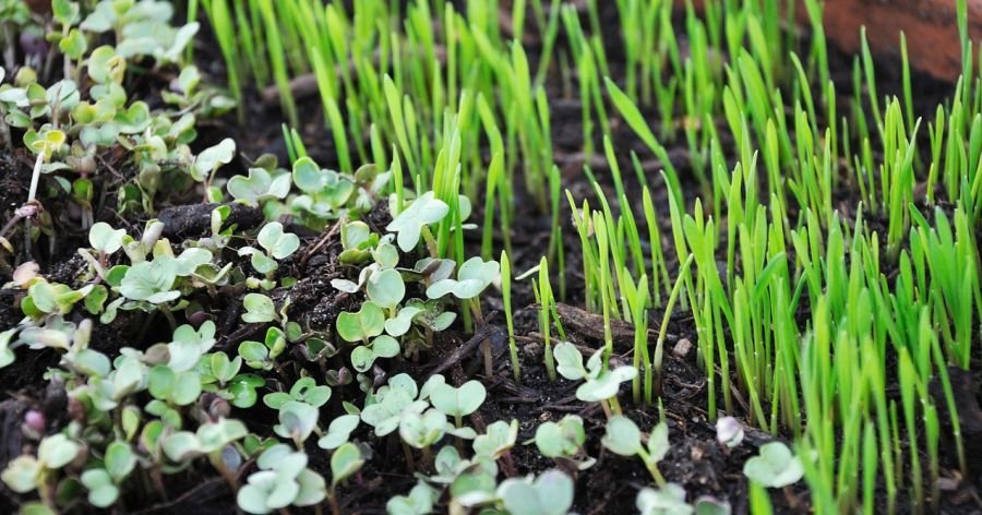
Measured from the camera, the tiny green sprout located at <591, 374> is 401mm away.
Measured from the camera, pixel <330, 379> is 419mm away.
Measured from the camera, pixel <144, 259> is 425mm away.
